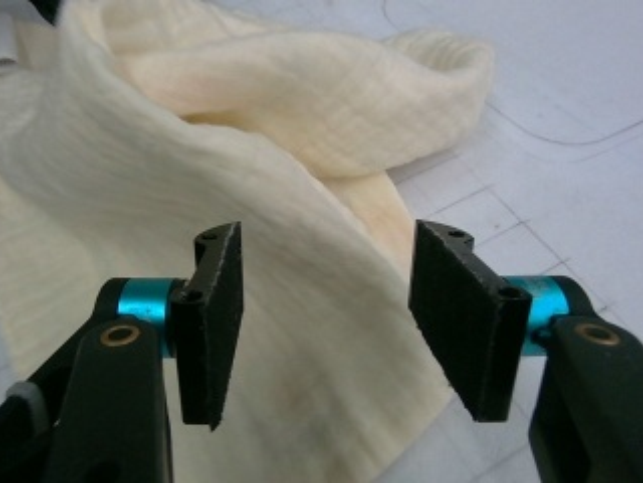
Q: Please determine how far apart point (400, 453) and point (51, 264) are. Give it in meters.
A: 0.139
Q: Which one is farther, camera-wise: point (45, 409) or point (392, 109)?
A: point (392, 109)
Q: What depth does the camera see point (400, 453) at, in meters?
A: 0.128
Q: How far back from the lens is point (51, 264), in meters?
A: 0.157
